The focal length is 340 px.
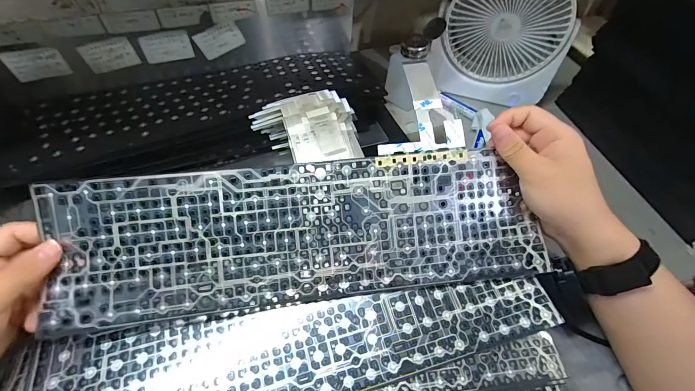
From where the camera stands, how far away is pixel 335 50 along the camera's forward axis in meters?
0.55

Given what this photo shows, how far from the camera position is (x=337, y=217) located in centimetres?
30.6

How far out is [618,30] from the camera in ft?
1.45

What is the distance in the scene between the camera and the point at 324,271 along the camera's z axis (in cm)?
30.2

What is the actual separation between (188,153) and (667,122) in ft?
1.99

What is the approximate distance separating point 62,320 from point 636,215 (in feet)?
2.19

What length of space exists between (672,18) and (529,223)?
30.7 centimetres

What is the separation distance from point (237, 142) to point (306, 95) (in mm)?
115

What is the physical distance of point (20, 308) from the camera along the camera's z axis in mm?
276

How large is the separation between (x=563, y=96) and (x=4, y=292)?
72.0 cm

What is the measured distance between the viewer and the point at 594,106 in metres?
0.51

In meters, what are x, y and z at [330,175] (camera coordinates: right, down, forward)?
(-0.015, -0.018, 0.306)

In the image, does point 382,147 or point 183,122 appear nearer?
point 382,147

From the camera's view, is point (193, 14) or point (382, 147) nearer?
point (382, 147)

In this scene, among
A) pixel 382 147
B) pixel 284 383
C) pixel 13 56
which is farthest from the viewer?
pixel 13 56

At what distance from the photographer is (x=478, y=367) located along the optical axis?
28.4cm

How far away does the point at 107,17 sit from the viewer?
1.342ft

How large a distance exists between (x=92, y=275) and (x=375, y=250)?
23.7 centimetres

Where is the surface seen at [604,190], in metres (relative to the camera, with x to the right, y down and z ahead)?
(0.392, -0.008, 0.516)

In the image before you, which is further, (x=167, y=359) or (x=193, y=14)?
(x=193, y=14)

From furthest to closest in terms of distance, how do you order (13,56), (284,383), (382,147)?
(13,56), (382,147), (284,383)

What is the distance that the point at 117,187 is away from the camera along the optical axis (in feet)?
0.91

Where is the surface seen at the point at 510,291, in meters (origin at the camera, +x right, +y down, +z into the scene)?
(0.149, 0.087, 0.310)
